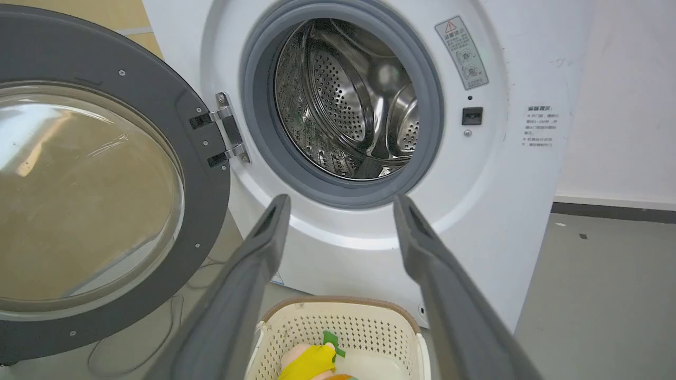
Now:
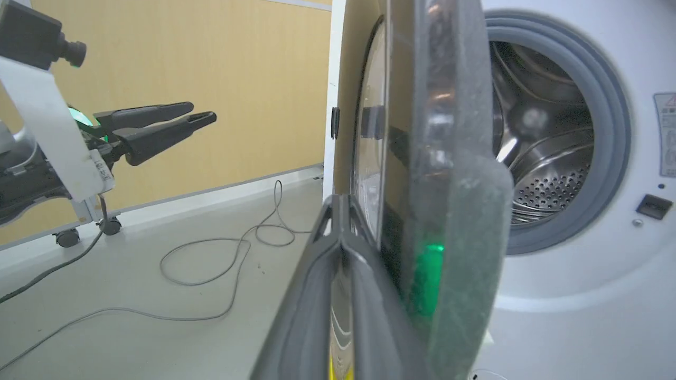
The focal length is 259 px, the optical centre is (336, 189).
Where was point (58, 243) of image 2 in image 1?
out of view
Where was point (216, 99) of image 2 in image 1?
hidden
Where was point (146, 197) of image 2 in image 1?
hidden
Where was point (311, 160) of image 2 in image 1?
hidden
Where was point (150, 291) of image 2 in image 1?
out of view
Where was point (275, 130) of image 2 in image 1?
hidden
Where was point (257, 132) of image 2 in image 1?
hidden
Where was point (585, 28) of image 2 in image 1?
out of view
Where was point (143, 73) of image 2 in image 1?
out of view
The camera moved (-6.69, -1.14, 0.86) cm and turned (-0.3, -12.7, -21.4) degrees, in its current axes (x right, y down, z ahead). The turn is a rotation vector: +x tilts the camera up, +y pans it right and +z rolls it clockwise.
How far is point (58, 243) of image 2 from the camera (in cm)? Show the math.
Match in image 1: out of view, so can't triangulate
Depth by eye: about 77.4 cm
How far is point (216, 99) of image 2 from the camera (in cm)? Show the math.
Match in image 1: hidden, so can't triangulate
Depth by eye: about 92.0 cm
